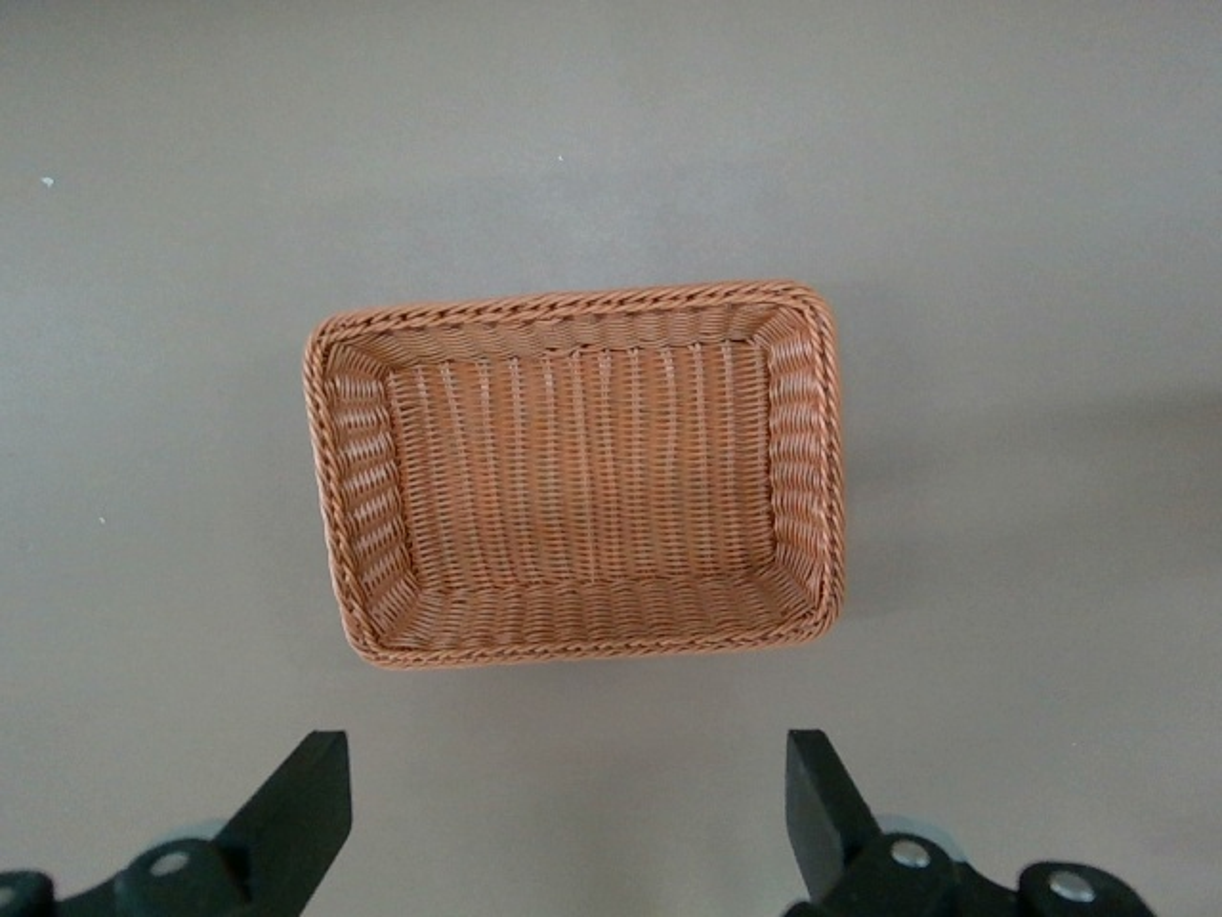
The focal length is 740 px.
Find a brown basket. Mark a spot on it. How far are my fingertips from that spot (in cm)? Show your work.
Where the fingertips would meet: pixel (570, 746), depth ≈ 16.4 cm
Brown basket: pixel (566, 476), depth ≈ 54.2 cm
Ahead = object depth − fingertip depth = 54.2 − 16.4 = 37.8 cm
Right of the fingertips ≈ -2.7 cm
Down from the fingertips ≈ -5.5 cm
Total distance = √(ahead² + right² + down²) = √(37.8² + (-2.7)² + (-5.5)²) = 38.3 cm
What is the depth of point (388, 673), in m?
0.56
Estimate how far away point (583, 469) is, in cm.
54.1
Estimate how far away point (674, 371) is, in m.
0.53
